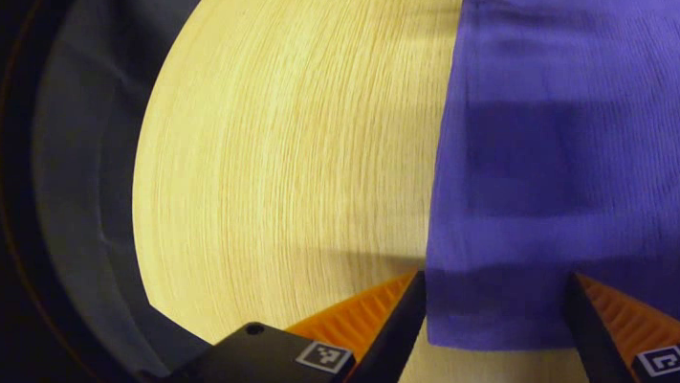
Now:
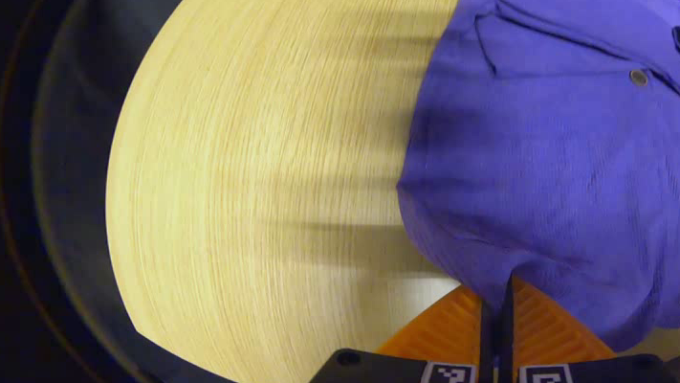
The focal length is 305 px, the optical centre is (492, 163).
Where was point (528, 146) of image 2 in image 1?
[602, 22]
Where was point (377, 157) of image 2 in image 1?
[412, 46]
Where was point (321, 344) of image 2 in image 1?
[326, 300]
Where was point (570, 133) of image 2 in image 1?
[650, 14]
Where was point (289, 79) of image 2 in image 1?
[317, 0]
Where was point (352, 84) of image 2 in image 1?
out of view
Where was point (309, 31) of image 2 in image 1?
out of view
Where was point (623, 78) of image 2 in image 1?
out of view
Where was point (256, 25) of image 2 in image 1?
out of view
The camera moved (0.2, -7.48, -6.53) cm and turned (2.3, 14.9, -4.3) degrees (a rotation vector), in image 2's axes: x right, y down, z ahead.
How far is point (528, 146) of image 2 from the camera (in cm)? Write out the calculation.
In image 1: (602, 22)
Lens distortion: too large to triangulate
Estimated depth ≈ 25.1 cm
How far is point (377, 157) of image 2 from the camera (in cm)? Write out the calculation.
In image 1: (412, 46)
Lens distortion: too large to triangulate
Estimated depth ≈ 22.2 cm
